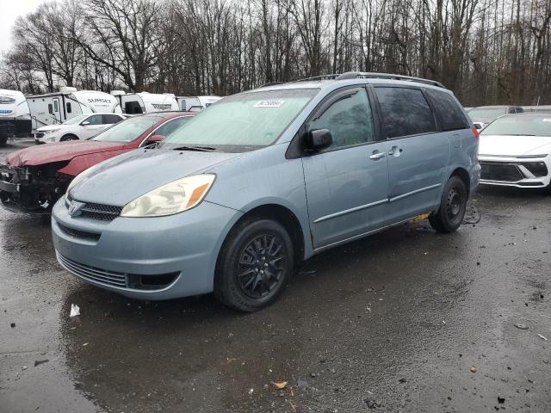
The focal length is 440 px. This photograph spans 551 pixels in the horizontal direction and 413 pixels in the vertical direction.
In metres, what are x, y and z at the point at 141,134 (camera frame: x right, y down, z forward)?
(-2.11, -1.13, 6.92)

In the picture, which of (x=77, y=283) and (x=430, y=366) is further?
(x=77, y=283)

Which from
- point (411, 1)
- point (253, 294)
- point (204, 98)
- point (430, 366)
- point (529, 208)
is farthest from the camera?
point (411, 1)

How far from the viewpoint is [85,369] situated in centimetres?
279

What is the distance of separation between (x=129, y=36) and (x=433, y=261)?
45.2 m

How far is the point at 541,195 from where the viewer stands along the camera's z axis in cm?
834

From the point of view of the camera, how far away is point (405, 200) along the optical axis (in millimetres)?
4676

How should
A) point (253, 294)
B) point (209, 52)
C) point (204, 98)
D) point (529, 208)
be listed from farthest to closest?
point (209, 52)
point (204, 98)
point (529, 208)
point (253, 294)

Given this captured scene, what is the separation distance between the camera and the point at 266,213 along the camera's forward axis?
3.48m

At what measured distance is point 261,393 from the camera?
2.54m

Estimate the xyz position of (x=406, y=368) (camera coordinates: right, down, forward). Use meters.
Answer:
(0.82, 1.02, 2.75)

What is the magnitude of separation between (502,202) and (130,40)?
43.0m

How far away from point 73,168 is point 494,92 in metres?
34.6

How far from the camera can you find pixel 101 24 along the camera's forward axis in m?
43.4

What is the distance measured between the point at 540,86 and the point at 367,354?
3611 centimetres

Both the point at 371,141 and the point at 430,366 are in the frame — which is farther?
the point at 371,141

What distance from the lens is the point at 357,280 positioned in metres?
4.19

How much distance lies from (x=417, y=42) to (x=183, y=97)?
17.3 meters

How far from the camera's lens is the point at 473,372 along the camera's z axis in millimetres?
2701

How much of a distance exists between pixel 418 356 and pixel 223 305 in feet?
5.05

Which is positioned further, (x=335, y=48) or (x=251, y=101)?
(x=335, y=48)

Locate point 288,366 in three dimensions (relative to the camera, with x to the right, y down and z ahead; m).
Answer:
(0.08, 1.02, 2.79)

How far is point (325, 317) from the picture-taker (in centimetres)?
344
